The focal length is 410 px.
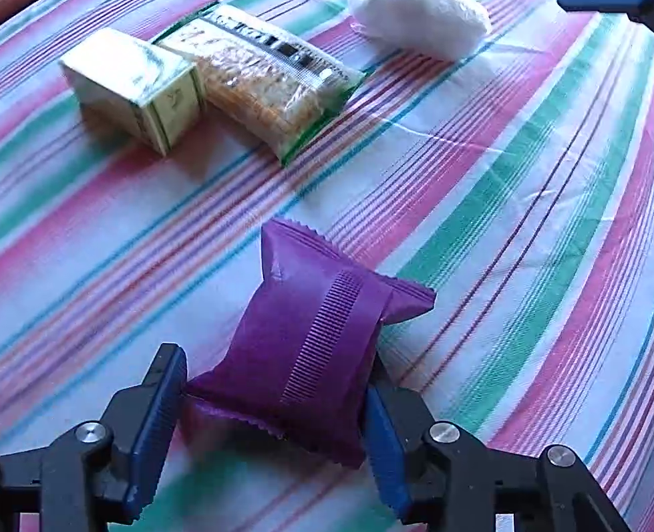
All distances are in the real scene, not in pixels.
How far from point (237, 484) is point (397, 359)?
6.3cm

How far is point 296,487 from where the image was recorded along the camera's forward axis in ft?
0.36

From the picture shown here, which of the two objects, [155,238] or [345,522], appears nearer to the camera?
[345,522]

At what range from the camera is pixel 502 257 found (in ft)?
0.47

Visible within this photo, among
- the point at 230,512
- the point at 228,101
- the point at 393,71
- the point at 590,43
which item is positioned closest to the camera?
the point at 230,512

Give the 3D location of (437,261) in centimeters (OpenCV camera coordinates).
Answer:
(4.0, -0.1, 14.2)

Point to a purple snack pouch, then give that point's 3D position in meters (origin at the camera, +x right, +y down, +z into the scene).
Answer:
(308, 346), at (-0.004, 0.020, 0.100)

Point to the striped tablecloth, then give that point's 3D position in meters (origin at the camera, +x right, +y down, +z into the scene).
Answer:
(502, 192), at (0.073, -0.029, 0.156)

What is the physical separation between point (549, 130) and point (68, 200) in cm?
22.3

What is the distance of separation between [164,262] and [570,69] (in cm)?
24.9

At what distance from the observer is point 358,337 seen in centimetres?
10.0

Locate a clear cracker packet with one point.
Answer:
(268, 79)

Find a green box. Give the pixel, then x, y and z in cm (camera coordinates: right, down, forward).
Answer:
(135, 89), at (-7.0, -6.6, 13.0)

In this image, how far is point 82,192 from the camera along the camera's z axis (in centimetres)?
14.3

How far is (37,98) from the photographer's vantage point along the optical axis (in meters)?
0.16

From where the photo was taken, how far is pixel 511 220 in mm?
151

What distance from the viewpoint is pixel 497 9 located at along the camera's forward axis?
0.717ft

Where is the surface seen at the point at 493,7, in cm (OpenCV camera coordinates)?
(11.9, -16.9, 21.9)

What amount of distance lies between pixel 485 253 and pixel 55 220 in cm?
16.7

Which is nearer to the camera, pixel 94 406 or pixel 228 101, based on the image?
pixel 94 406

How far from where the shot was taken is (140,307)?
12.7 centimetres
